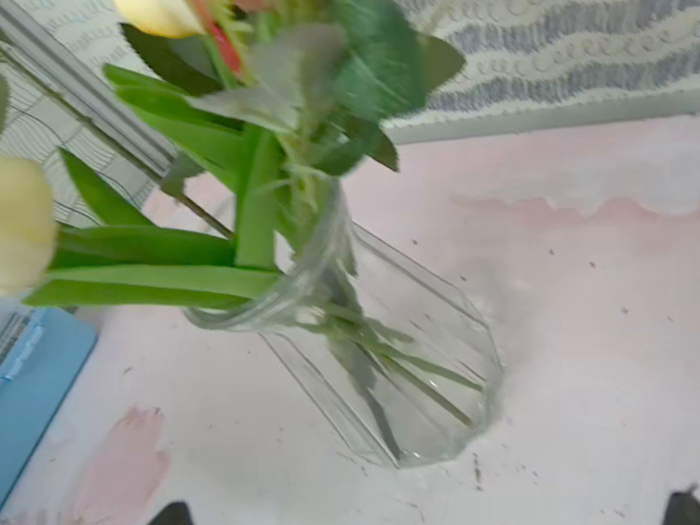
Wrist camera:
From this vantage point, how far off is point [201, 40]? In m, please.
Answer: 0.151
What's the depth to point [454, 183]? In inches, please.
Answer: 18.7
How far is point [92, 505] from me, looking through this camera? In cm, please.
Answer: 53.7
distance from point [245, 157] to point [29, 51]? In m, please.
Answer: 0.687
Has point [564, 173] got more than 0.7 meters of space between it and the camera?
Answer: No.
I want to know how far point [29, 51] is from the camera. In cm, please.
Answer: 73.4
